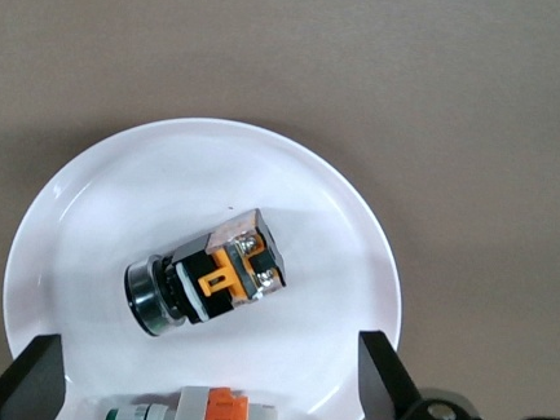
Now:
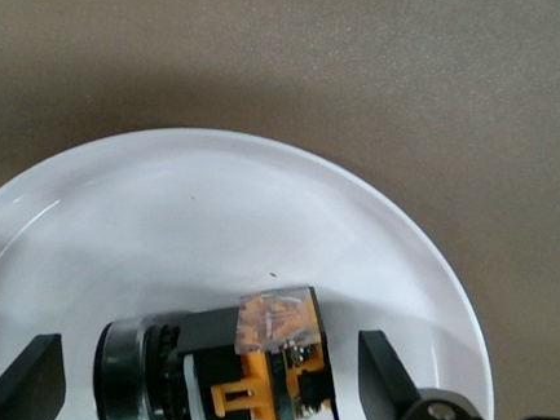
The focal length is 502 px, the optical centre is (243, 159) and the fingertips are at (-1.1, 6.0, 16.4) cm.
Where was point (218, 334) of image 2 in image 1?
[196, 247]
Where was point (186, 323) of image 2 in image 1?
[177, 250]
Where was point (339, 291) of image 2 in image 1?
[276, 207]
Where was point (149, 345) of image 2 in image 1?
[156, 270]
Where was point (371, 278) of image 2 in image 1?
[295, 193]
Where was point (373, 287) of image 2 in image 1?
[298, 199]
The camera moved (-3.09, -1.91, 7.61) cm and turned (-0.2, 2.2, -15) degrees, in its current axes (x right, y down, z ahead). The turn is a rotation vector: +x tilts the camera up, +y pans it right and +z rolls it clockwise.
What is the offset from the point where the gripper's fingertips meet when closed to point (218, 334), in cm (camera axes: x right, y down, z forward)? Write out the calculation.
Match in image 1: (196, 247)
Lens distortion: small
With the camera's turn undone = (196, 247) rotated by (0.2, -2.2, 15) degrees = (156, 228)
Shift in y = 228 - 334 = -106 px
Pixels from centre = 228 - 159 = 69 px
Depth = (focal length × move down - pixels from centre × move ahead) / shift = (502 × (-1.91) - 69 × 7.61) / (-106) = (-958.82 - 525.09) / (-106) = -1483.91 / (-106) = 14.0 cm
Right of the camera = (x - centre x) × depth / focal length = (218 - 243) × 14.0 / 502 = -0.7 cm
Down from the camera = (y - centre y) × depth / focal length = (334 - 159) × 14.0 / 502 = 4.9 cm
Offset = (right, down, depth) - fingertips = (-0.7, 4.9, 14.0) - (-1.1, 6.0, 16.4) = (0.4, -1.1, -2.4) cm
Would the fingertips close on that exact spot? maybe
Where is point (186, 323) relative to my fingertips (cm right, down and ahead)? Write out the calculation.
Match in image 1: (177, 250)
Lens distortion: small
With the camera's turn undone = (177, 250) rotated by (0.2, -2.2, 15) degrees = (136, 226)
Shift in y = 226 - 323 = -97 px
Pixels from centre = 226 - 159 = 67 px
Depth = (focal length × move down - pixels from centre × move ahead) / shift = (502 × (-1.91) - 67 × 7.61) / (-97) = (-958.82 - 509.87) / (-97) = -1468.69 / (-97) = 15.1 cm
Right of the camera = (x - centre x) × depth / focal length = (186 - 243) × 15.1 / 502 = -1.7 cm
Down from the camera = (y - centre y) × depth / focal length = (323 - 159) × 15.1 / 502 = 4.9 cm
Offset = (right, down, depth) - fingertips = (-1.7, 4.9, 15.1) - (-1.1, 6.0, 16.4) = (-0.6, -1.1, -1.3) cm
Would the fingertips close on that exact spot? maybe
